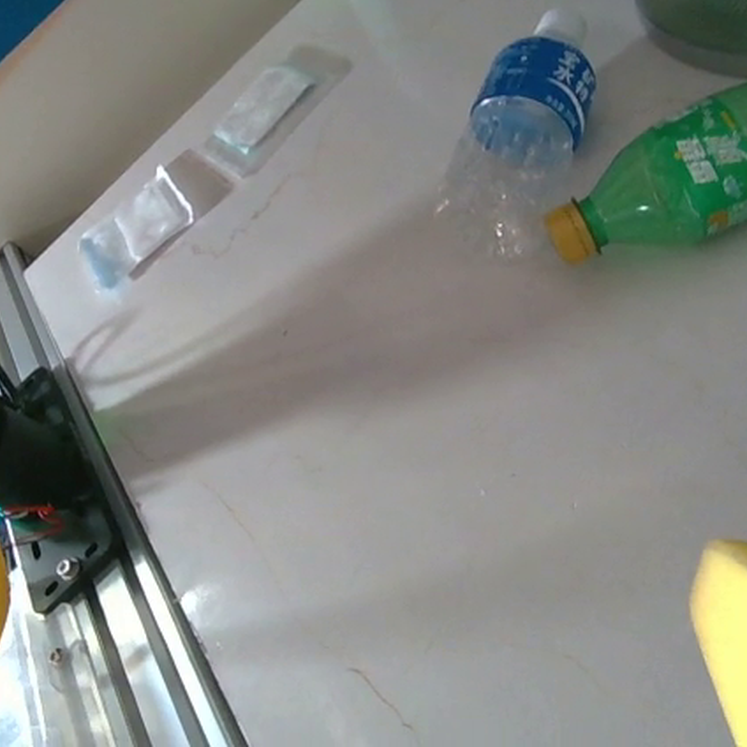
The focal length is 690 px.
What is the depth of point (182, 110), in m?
0.730
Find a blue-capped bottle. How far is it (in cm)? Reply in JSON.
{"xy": [506, 175], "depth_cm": 39.5}
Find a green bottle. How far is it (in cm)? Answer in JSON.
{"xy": [705, 170], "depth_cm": 31.0}
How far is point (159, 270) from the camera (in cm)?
55.9
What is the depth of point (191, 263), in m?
0.543
